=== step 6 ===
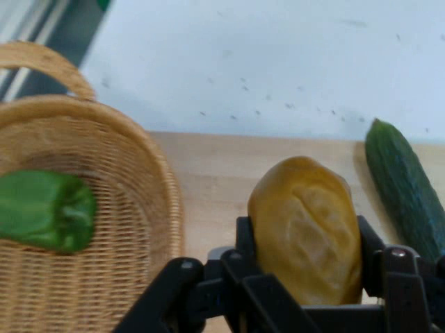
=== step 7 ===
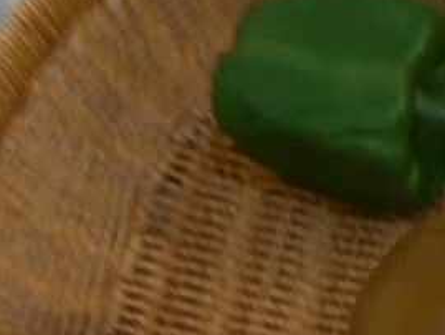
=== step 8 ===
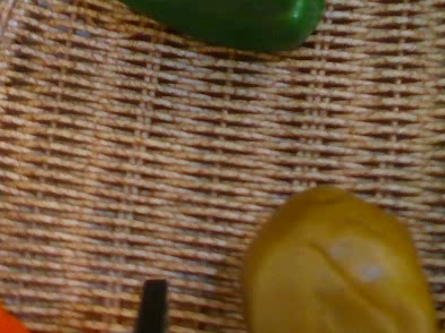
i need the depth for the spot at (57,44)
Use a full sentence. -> The camera's distance to the spot at (57,44) comes out to 26.5 cm.
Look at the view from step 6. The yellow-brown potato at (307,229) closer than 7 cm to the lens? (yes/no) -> No
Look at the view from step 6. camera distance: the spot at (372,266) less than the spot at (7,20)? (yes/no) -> Yes
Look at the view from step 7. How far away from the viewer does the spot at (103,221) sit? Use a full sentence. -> From where the picture was taken, the spot at (103,221) is about 39.8 cm away.
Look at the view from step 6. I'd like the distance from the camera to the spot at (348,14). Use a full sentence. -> The spot at (348,14) sits 46.7 cm from the camera.
